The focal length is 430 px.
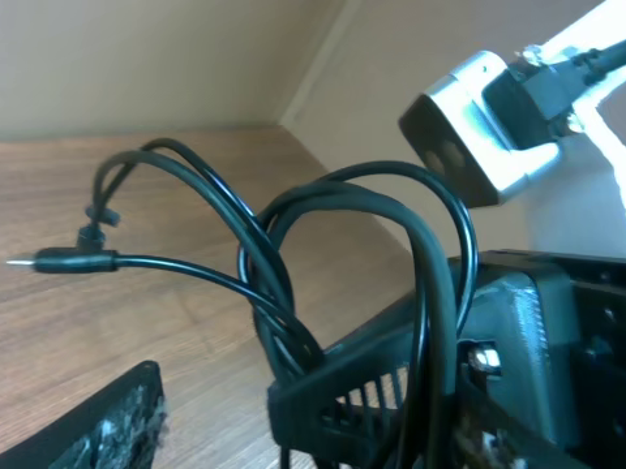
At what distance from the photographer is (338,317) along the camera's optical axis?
0.610 meters

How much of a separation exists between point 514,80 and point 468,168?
0.027 metres

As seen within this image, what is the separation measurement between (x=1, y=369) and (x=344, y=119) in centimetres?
69.6

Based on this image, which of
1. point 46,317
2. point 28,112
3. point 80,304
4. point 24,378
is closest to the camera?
point 24,378

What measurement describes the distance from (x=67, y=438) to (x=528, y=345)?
10.2cm

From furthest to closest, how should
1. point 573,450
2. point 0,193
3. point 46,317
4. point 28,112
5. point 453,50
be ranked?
point 453,50
point 28,112
point 0,193
point 46,317
point 573,450

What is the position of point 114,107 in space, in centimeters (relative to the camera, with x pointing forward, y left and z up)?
(62.0, 29.8, 19.0)

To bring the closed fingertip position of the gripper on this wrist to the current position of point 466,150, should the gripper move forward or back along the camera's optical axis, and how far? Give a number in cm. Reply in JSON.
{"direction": "forward", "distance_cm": 2.9}

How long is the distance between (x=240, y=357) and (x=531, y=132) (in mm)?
429

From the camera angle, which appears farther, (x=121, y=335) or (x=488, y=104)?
(x=121, y=335)

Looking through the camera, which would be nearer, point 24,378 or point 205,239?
point 24,378

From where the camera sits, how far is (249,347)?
1.637ft

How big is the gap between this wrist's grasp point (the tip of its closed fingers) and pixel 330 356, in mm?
35

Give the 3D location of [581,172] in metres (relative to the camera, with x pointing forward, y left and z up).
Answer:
(0.124, -0.077, 0.018)

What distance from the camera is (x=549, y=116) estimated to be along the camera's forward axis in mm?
114

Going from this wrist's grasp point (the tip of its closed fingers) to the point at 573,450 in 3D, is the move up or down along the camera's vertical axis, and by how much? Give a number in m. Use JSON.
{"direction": "down", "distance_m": 0.020}

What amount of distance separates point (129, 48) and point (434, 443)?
2.069ft

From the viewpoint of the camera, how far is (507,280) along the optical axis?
0.111 metres

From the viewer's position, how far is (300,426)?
12.3cm

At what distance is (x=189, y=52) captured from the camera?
2.105 feet

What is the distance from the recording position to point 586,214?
4.97 inches

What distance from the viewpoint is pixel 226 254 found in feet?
1.922

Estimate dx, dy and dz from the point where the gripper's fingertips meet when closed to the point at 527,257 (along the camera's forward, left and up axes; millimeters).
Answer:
(37, -70, 27)

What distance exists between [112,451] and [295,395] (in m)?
0.062

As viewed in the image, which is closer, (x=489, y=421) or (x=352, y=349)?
(x=489, y=421)

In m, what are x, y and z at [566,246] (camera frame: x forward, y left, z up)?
(0.134, -0.079, -0.004)

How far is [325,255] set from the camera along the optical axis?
0.697 m
